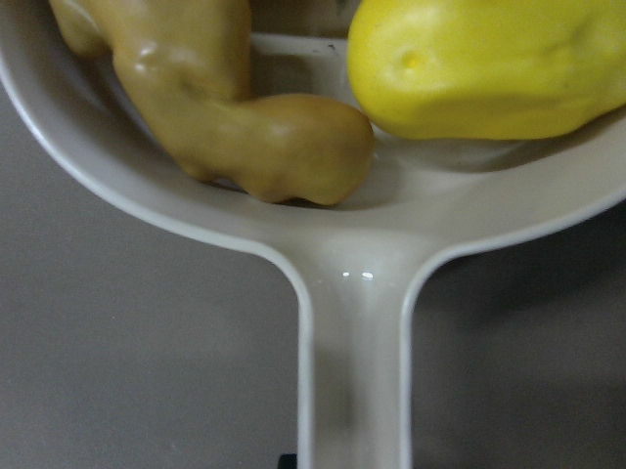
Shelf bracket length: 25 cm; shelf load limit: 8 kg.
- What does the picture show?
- A close view of an off-white handled pan holding a bright yellow rounded item and a lumpy tan item, on a grey surface.
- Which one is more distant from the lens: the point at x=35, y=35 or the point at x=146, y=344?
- the point at x=146, y=344
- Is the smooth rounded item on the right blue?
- No, it's yellow.
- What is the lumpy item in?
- The lumpy tan item is in the off-white pan with a handle.
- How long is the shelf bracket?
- 25 cm
